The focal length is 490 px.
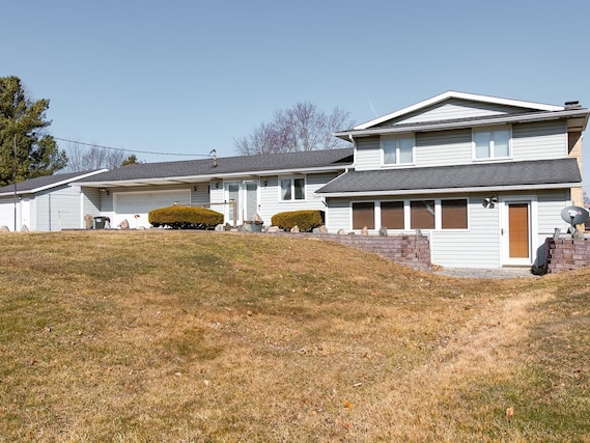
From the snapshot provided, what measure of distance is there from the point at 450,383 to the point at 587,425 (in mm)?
1500

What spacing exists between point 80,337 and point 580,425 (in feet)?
17.8

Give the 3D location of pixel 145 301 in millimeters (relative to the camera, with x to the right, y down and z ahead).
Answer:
(-2421, 1294, 7848)

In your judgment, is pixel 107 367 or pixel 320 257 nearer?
pixel 107 367

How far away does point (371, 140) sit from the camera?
2080 centimetres

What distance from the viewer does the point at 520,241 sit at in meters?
17.0

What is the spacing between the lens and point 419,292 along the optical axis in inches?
451

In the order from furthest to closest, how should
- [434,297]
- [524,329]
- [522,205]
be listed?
[522,205]
[434,297]
[524,329]

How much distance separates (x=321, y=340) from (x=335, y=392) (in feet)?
6.50

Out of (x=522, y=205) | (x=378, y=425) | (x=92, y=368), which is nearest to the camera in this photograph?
(x=378, y=425)

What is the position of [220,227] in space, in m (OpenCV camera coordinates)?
(-3.30, 0.27, 21.43)

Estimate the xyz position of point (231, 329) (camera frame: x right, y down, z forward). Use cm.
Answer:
(-95, 162, 730)

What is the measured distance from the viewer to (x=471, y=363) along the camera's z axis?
227 inches

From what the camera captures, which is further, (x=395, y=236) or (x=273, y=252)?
(x=395, y=236)

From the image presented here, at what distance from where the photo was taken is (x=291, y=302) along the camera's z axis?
9.26 meters

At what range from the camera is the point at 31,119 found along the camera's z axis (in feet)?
147

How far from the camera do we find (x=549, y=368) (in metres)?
5.24

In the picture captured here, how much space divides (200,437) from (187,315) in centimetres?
356

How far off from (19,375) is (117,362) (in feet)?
3.32

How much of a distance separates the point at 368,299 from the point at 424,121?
11824 mm

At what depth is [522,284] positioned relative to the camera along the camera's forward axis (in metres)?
12.3

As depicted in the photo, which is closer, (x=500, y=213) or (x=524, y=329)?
(x=524, y=329)

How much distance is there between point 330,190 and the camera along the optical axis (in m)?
19.1
